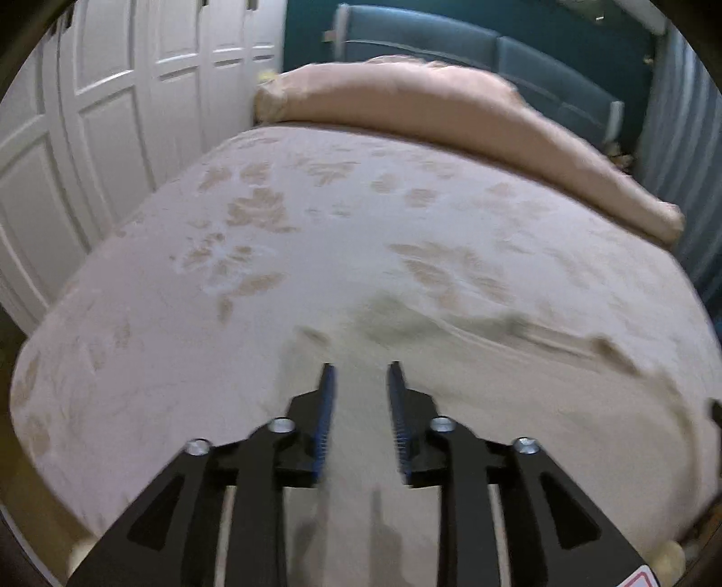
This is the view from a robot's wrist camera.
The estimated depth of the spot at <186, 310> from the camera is 22.5 centimetres.
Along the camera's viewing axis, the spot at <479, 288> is 29.4 centimetres out.
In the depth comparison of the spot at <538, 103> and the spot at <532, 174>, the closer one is the spot at <532, 174>.
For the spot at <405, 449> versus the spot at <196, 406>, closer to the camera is the spot at <405, 449>.
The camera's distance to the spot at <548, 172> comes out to 62.4 centimetres.
